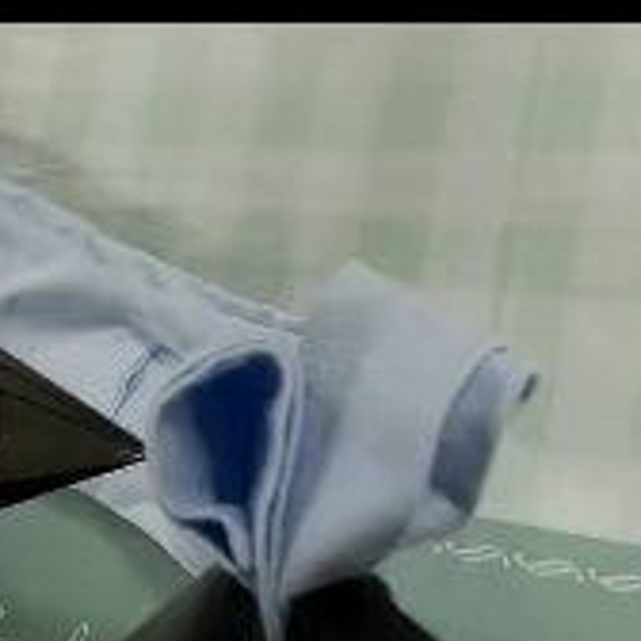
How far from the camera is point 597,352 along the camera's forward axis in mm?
431

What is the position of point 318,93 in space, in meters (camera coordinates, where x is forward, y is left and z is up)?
(0.513, 0.002, 0.129)

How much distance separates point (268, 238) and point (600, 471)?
21.9 cm

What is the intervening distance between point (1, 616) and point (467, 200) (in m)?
0.352

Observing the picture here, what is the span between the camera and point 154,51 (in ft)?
1.844

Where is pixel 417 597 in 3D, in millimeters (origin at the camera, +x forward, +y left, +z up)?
(432, -49, -138)

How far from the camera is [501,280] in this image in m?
0.454

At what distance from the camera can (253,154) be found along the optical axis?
521mm

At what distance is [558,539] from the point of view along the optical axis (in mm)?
417

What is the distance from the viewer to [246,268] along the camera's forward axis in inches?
19.97

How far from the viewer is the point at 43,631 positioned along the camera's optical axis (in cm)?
47.8

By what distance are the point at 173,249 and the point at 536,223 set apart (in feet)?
0.686

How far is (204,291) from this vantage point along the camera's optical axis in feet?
1.662

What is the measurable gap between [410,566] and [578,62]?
26.8 cm

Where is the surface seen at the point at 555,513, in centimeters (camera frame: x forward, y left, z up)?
(42.1, -11.2, -9.2)

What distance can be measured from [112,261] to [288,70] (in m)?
0.152

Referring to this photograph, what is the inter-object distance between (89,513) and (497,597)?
0.231 metres

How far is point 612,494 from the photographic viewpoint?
414mm
